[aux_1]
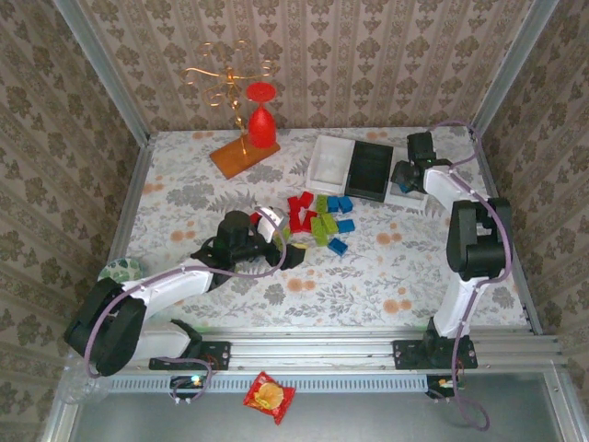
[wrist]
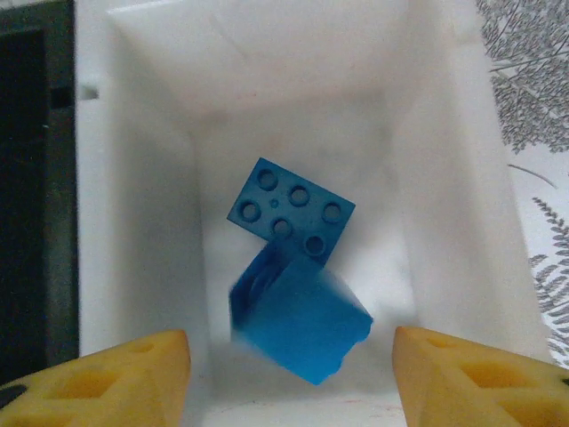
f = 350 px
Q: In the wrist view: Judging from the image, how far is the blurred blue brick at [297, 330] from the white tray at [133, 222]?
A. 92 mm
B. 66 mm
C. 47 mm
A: B
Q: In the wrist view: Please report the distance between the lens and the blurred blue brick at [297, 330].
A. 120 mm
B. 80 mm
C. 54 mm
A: A
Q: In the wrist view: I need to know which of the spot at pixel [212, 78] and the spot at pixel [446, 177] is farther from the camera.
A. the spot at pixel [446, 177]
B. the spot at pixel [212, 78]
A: B
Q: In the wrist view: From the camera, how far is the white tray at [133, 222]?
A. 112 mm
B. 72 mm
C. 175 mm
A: A
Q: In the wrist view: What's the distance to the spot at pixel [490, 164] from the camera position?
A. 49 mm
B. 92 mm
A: B
